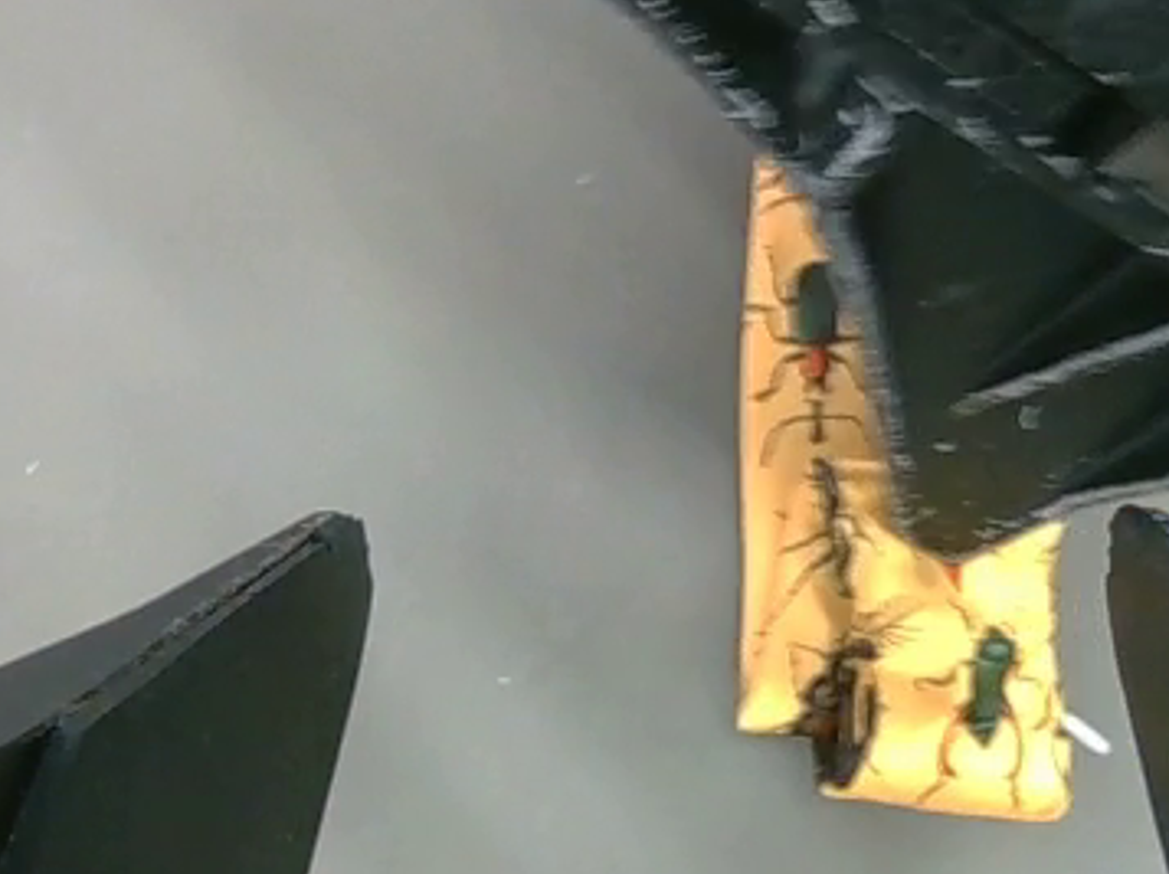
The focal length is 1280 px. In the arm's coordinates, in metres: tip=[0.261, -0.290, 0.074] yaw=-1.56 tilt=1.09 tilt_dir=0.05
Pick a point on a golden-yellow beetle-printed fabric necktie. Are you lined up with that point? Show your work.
Golden-yellow beetle-printed fabric necktie: pixel (898, 656)
Going straight down, the gripper lands at: (762, 575)
Offset right in the picture ≈ 0.020 m
Offset up in the picture ≈ -0.012 m
Picture right, in the arm's axes = (cos(yaw), sin(yaw)) = (cos(-1.56), sin(-1.56)) = (0.011, -1.000)
Picture up, in the arm's axes = (-sin(yaw), cos(yaw)) = (1.000, 0.011)
Move = offset right * picture right + offset up * picture up = 0.020 * (0.011, -1.000) + (-0.012) * (1.000, 0.011) = (-0.012, -0.020) m
Target = tip + move = (0.261, -0.290) + (-0.012, -0.020) = (0.249, -0.310) m
Length of the move = sqrt((-0.012)^2 + (-0.020)^2) = 0.023 m
Lined up (within 0.02 m)? 0.023 >= 0.02, so no
